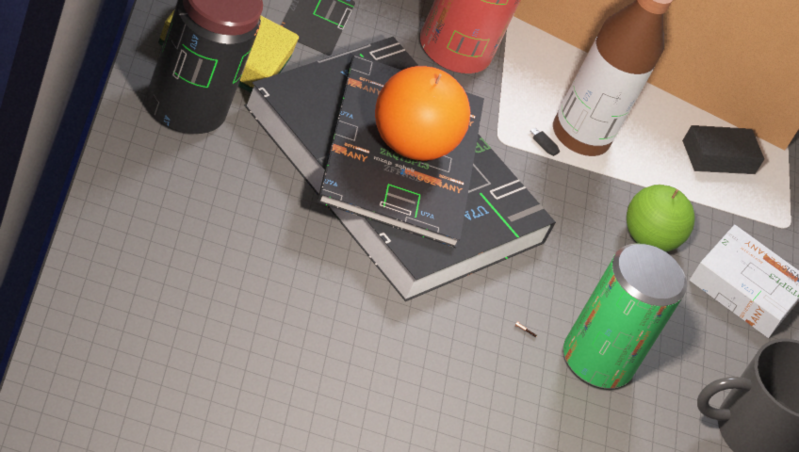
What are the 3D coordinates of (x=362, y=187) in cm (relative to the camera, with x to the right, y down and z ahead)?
(-3.2, -3.3, 195.7)

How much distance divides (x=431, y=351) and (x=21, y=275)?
2.145 ft

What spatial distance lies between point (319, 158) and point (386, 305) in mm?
146

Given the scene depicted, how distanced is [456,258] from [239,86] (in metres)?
0.264

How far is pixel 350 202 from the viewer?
6.366 feet

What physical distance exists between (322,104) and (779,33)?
1.467 feet

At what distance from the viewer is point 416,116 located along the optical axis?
194.4 centimetres

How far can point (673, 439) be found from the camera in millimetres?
1935

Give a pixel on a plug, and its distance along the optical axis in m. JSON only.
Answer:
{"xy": [545, 142], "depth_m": 2.118}

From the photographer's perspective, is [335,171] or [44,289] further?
[335,171]

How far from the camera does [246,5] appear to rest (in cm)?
191.7

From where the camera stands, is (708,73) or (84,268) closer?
(84,268)

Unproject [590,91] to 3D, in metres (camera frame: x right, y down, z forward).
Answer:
(0.174, -0.122, 2.085)

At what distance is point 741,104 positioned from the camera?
221.1 cm

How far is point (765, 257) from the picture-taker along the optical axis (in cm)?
208.0

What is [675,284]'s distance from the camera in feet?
6.167

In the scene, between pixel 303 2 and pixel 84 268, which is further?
pixel 303 2

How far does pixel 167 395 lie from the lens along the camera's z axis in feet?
5.895

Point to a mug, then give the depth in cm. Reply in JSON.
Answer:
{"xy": [754, 406], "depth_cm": 191.1}
